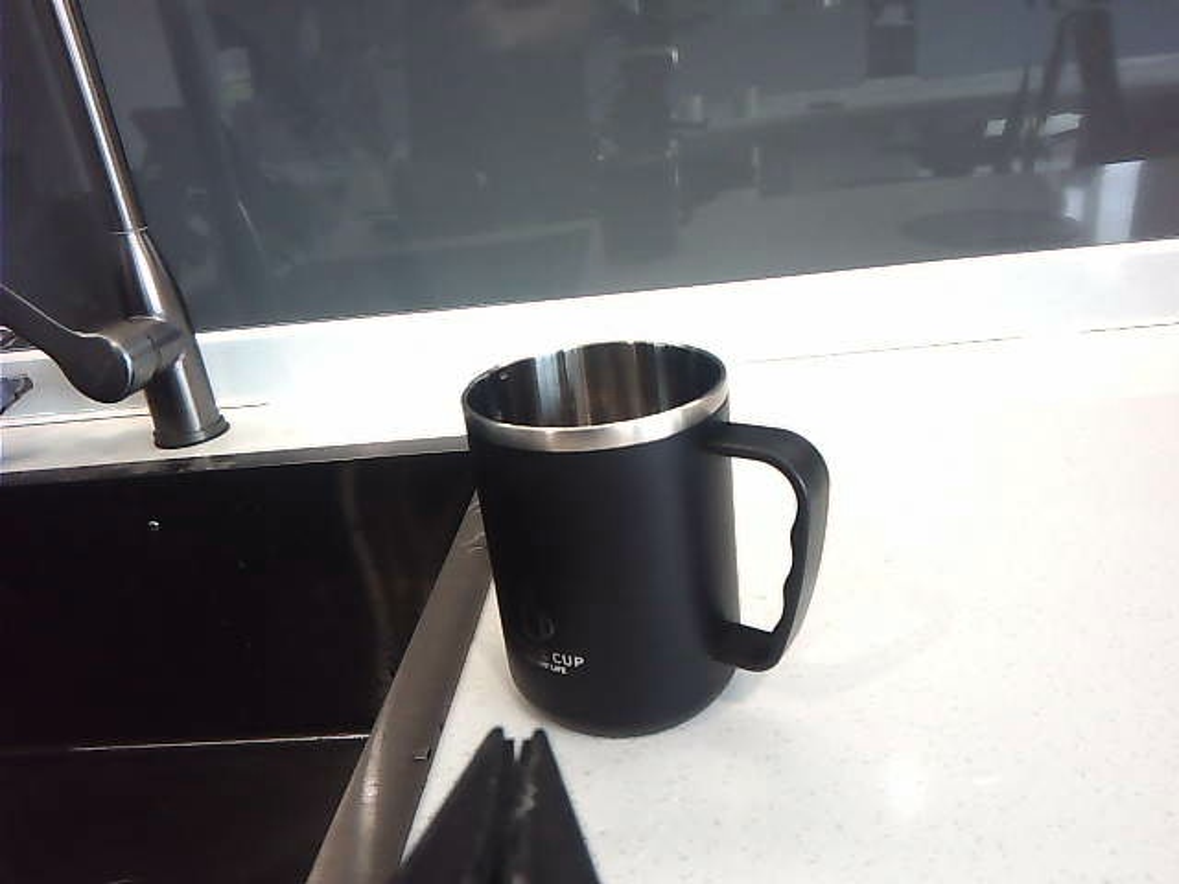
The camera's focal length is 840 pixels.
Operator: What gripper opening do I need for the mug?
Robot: Approx. 106 mm
